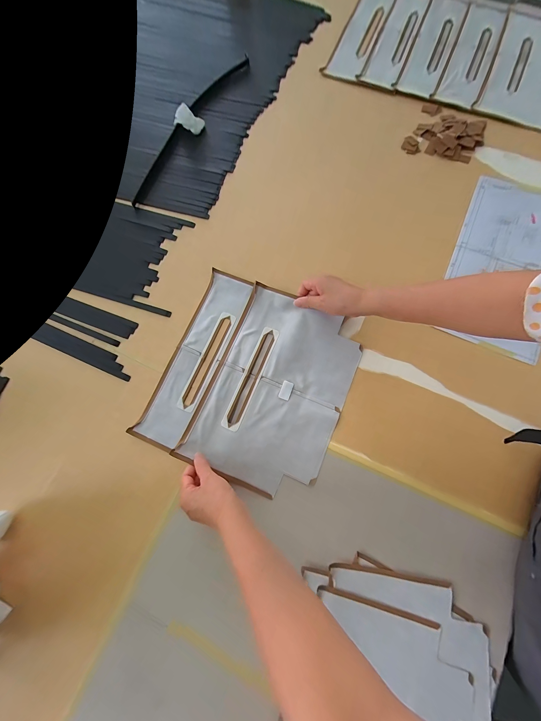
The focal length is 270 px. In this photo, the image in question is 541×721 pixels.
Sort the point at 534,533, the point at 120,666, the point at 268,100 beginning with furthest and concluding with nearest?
the point at 268,100, the point at 120,666, the point at 534,533

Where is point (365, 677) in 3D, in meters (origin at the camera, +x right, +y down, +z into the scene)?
(0.076, 0.253, 0.212)

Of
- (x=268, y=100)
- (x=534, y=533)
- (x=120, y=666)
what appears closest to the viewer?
(x=534, y=533)

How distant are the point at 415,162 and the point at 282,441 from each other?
26.92 inches

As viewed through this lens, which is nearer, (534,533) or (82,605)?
(534,533)

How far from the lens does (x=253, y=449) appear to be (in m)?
0.460

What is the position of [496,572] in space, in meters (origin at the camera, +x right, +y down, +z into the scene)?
(0.341, 0.321, 0.401)

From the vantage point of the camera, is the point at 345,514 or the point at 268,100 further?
the point at 268,100

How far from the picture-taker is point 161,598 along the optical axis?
16.46 inches

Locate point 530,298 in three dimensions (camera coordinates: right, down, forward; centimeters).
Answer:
(28.9, -6.9, 29.5)

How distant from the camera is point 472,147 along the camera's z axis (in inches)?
22.16

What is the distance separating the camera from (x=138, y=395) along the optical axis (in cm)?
49.1

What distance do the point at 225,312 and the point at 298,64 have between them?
63.9 cm

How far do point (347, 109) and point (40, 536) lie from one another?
1107mm

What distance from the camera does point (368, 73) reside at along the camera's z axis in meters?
0.676

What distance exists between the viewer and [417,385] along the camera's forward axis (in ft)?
1.552

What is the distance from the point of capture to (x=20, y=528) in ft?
1.463

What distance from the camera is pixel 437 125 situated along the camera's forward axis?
57.7 cm

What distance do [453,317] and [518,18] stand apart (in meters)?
0.838

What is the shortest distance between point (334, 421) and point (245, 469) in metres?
0.175

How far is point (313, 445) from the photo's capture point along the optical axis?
45.9cm

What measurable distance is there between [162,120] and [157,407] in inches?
25.29
